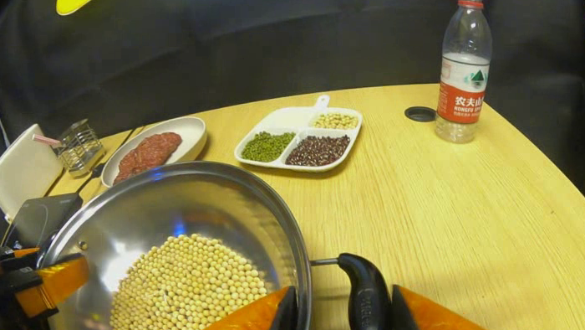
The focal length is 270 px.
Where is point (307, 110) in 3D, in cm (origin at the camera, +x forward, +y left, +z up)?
(44.3, -2.4, 10.3)

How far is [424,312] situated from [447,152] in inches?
10.59

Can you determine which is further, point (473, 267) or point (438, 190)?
point (438, 190)

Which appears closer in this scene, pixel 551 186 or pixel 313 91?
pixel 551 186

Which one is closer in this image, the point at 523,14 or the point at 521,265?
the point at 521,265

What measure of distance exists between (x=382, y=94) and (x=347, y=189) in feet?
1.010

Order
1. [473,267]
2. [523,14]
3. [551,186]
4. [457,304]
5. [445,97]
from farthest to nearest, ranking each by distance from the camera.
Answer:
1. [523,14]
2. [445,97]
3. [551,186]
4. [473,267]
5. [457,304]

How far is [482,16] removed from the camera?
0.211 metres

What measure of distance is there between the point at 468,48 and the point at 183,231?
38.3cm

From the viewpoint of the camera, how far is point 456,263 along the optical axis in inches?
6.90

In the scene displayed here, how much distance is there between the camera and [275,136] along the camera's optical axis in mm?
401

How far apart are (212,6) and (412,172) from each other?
52.7 centimetres

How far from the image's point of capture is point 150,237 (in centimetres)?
24.5

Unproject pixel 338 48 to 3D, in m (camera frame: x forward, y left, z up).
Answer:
(0.498, -0.084, 0.272)

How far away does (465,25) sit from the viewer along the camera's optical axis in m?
0.224

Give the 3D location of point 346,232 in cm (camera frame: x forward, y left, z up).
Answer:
(23.7, -4.9, -7.1)

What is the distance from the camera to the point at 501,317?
0.120 meters

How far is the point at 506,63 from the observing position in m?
0.421

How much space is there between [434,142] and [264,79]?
384 mm

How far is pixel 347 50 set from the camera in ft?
1.639

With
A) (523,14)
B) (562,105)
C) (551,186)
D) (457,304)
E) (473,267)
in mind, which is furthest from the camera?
(562,105)

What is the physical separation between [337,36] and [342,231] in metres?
0.441

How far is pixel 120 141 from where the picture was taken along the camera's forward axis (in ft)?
1.860
